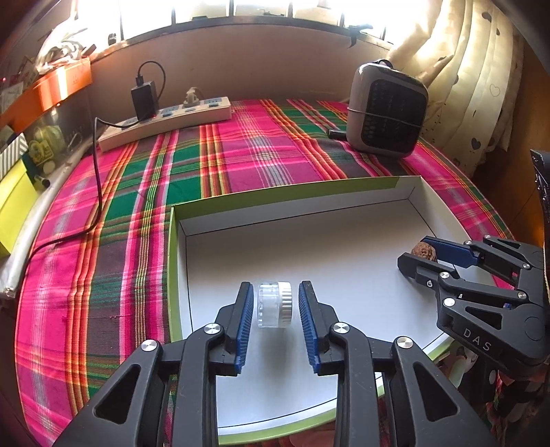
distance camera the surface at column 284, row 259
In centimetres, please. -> The surface at column 284, row 259 sits about 15.4 centimetres away.
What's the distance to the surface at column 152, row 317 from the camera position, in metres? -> Roughly 0.120 metres.
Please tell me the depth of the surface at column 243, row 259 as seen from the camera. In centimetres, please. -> I'd estimate 15.1 centimetres.
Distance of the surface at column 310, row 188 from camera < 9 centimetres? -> nope
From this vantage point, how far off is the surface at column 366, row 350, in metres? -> About 0.063 metres.
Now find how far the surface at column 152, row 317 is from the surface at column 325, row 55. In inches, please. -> The distance is about 23.8 inches.
